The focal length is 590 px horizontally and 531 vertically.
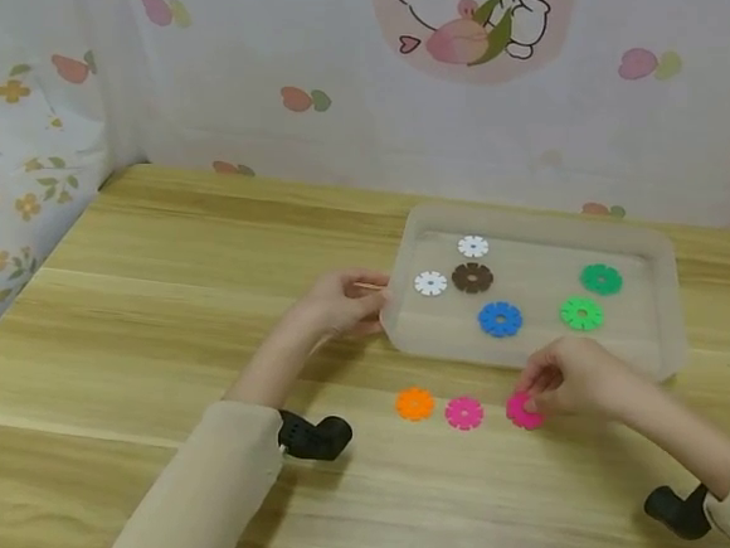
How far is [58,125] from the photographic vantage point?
0.619m

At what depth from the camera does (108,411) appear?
1.739ft

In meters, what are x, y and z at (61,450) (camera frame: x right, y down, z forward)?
(-0.240, 0.156, 0.511)

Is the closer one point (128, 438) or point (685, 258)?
point (128, 438)

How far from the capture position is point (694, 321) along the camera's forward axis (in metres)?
0.546

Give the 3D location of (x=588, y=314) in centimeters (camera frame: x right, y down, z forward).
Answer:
(21.5, 4.3, 54.9)

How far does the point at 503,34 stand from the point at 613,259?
0.276 m

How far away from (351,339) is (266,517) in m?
0.175

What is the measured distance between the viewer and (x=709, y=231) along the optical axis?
2.065 ft

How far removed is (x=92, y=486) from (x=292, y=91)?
1.365 ft

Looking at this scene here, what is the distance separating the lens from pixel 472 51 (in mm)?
512

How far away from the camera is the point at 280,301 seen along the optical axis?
599mm

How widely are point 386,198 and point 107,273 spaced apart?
30.0 centimetres

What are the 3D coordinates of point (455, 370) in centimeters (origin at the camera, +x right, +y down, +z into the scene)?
(8.2, 9.6, 52.8)

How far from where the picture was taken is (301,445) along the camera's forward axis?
422 mm

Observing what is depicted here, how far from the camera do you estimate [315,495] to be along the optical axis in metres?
0.467

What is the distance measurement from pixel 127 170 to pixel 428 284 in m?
0.396

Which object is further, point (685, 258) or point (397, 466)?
point (685, 258)

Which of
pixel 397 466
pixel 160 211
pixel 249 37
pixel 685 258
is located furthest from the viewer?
pixel 160 211

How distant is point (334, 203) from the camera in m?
0.685

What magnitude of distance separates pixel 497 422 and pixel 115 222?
1.507 ft

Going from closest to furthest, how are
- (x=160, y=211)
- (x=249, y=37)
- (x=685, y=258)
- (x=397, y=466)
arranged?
(x=397, y=466) < (x=249, y=37) < (x=685, y=258) < (x=160, y=211)

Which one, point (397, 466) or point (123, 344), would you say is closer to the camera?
point (397, 466)
